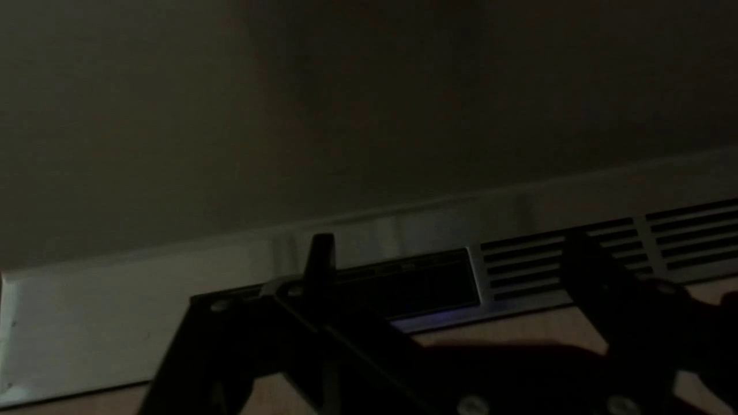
the black panel seen at <425, 285> depth from viewpoint - 0.216 m.
est. distance point <590, 229> to the black panel seen at <425, 285> - 0.092 m.
true distance point <116, 318> to point <697, 39> - 0.298 m.
distance camera to point <697, 39> - 0.174 m.
